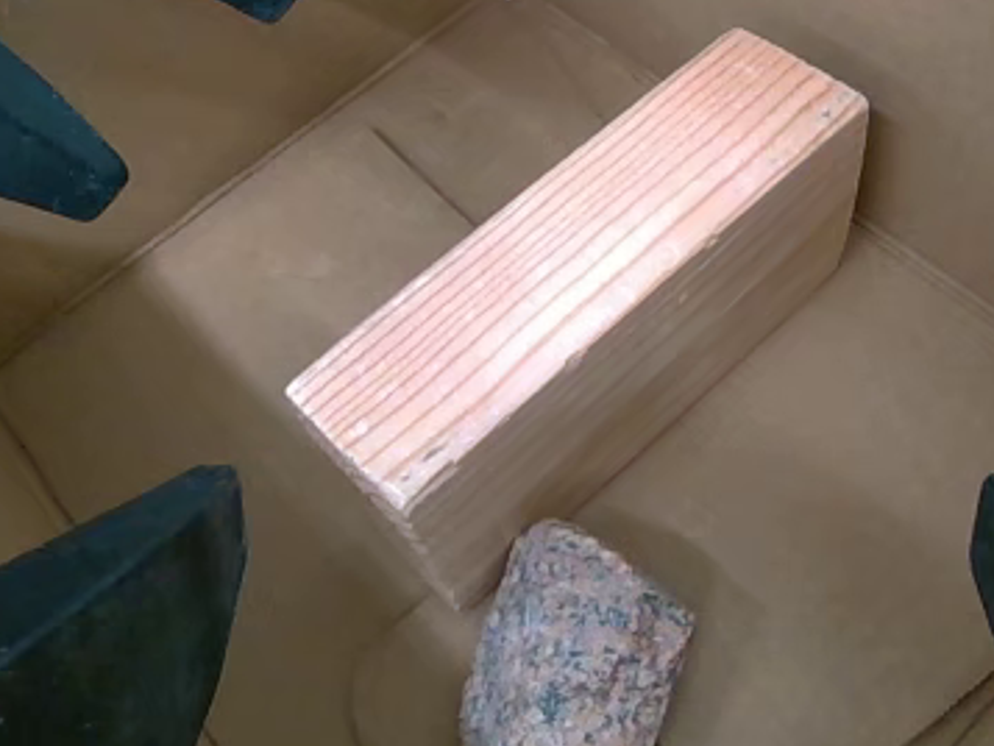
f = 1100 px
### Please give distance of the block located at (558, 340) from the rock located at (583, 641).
5.6 centimetres.

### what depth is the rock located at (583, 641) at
20.2 centimetres.

